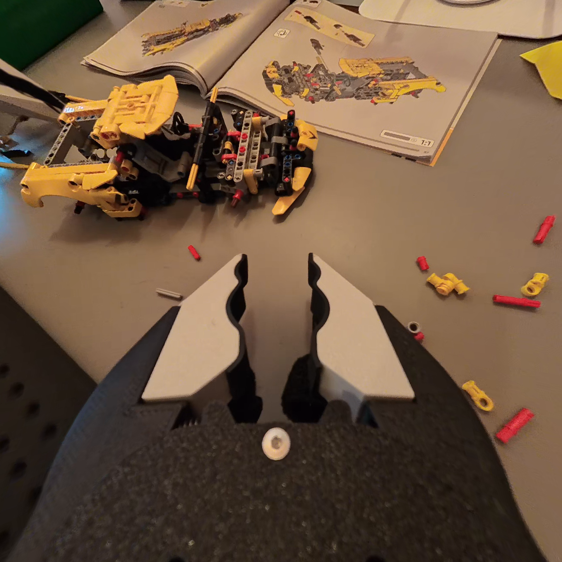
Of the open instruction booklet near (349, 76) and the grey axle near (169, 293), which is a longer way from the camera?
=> The open instruction booklet
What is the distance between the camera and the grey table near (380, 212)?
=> About 7.7 in
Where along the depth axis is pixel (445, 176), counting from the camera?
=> About 7.8 in
